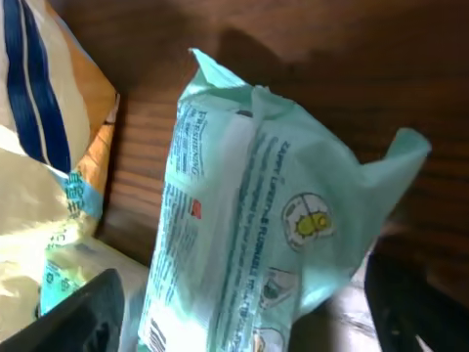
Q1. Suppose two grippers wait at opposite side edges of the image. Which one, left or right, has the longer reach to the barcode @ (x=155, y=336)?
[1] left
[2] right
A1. 2

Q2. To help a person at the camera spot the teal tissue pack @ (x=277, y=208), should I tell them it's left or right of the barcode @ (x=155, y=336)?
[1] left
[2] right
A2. 2

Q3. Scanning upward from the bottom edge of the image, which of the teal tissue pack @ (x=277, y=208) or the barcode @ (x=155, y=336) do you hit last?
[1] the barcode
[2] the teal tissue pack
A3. 2

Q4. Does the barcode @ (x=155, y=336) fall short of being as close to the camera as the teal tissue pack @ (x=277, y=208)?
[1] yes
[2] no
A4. 1

